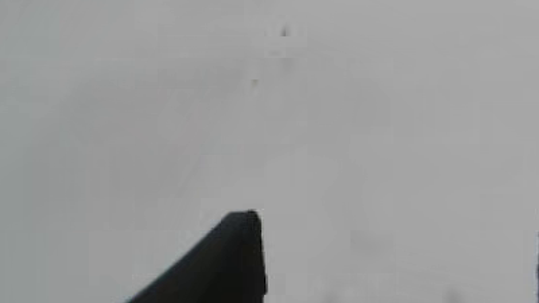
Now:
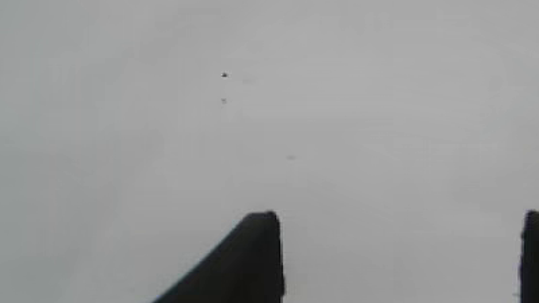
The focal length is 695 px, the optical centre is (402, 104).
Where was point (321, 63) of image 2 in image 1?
[386, 13]
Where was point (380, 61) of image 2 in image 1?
[452, 5]
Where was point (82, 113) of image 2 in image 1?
[144, 90]
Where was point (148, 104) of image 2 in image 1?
[209, 75]
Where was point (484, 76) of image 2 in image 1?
out of view
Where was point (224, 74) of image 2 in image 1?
[283, 33]
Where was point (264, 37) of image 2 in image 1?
out of view
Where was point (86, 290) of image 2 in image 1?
hidden
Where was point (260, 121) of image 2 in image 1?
[328, 90]
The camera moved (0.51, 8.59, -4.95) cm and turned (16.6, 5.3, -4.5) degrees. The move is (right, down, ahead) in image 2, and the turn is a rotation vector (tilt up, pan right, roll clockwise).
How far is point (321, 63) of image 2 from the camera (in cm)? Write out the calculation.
Match in image 1: (386, 13)
Lens distortion: small
With the camera's turn undone = (386, 13) rotated by (-16.6, -5.3, 4.5) degrees = (320, 212)
Disparity in y = 212 - 63 = 149 px
Pixels from centre = 212 - 104 = 108 px
Depth = (focal length × move down - pixels from centre × move ahead) / disparity = (695 × 8.59 - 108 × (-4.95)) / 149 = (5970.05 - (-534.6)) / 149 = 6504.65 / 149 = 43.7 cm
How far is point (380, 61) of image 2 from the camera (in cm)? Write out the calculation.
Match in image 1: (452, 5)
Lens distortion: small
With the camera's turn undone = (452, 5) rotated by (-16.6, -5.3, 4.5) degrees = (387, 209)
Disparity in y = 209 - 61 = 148 px
Pixels from centre = 209 - 104 = 105 px
Depth = (focal length × move down - pixels from centre × move ahead) / disparity = (695 × 8.59 - 105 × (-4.95)) / 148 = (5970.05 - (-519.75)) / 148 = 6489.8 / 148 = 43.9 cm
